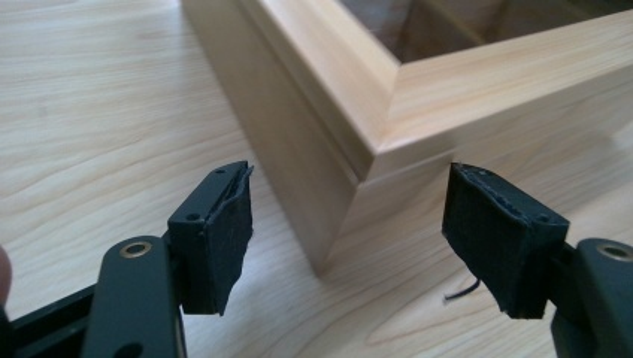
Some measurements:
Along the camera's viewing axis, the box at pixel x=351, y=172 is 0.09m out.
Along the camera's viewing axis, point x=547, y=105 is 0.11m out.
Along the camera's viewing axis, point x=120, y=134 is 0.17m out.
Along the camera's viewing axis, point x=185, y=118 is 0.18m out.
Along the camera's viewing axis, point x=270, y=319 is 0.13m out.
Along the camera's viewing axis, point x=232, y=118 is 0.18m out.
